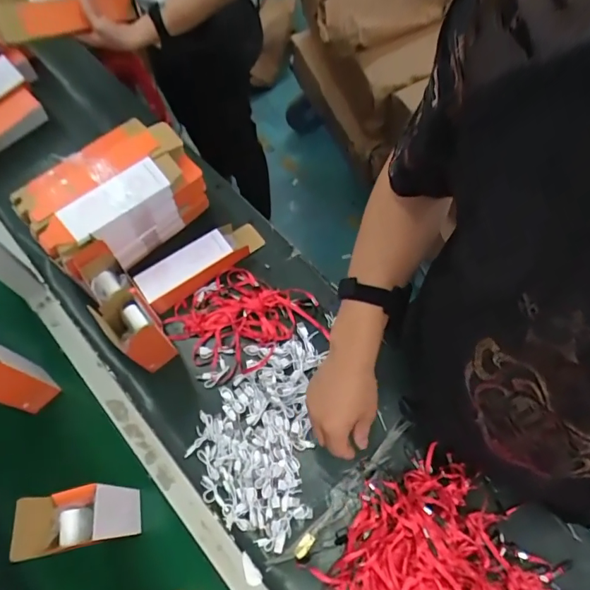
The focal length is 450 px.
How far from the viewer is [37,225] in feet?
2.38

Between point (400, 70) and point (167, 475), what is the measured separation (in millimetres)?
1055

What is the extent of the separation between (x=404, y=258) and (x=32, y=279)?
69.5 centimetres

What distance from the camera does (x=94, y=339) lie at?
2.784 ft

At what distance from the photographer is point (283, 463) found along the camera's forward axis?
710mm

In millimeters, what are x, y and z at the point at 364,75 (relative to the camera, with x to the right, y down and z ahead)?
(175, -554, 1145)

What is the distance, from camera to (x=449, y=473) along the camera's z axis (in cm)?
68.8

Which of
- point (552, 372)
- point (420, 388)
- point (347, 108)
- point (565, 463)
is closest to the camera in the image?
point (552, 372)

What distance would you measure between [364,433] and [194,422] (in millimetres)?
326

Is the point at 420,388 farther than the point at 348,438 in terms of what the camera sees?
Yes

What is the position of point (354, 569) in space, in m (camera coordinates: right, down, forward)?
(0.086, 0.396, 0.657)

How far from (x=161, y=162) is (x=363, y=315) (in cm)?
46.6

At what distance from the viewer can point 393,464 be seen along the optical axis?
0.72 m

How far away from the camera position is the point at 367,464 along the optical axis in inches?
28.63

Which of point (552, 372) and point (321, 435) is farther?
point (321, 435)

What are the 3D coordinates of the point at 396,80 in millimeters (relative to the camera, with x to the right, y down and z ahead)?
(259, -544, 1154)

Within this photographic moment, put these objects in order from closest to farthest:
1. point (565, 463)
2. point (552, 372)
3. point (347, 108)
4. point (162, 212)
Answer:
point (552, 372) → point (565, 463) → point (162, 212) → point (347, 108)

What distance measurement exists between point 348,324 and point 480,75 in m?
0.31

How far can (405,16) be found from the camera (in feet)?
3.60

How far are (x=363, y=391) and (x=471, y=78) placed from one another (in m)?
0.35

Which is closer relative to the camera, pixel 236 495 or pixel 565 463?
pixel 565 463

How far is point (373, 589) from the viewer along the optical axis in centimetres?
63.4

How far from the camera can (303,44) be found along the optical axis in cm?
124.6
